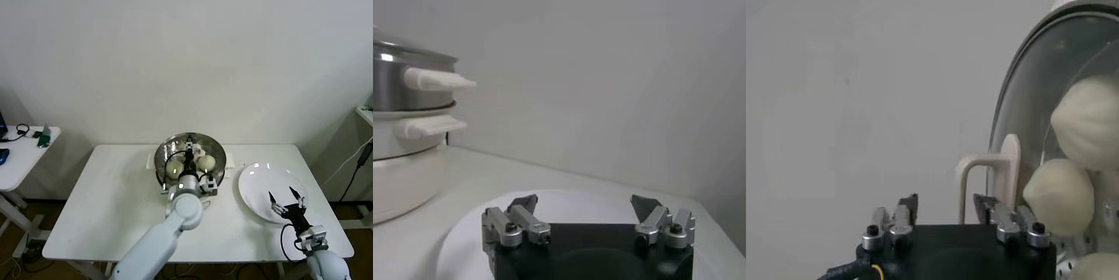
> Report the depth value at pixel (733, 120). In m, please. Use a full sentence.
Pixel (733, 120) sits 0.506 m from the camera.
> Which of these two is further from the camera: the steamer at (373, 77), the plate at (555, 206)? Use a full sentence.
Of the steamer at (373, 77) and the plate at (555, 206), the more remote from the camera is the plate.
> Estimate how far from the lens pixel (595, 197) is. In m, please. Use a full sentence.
The depth of pixel (595, 197) is 0.445 m.
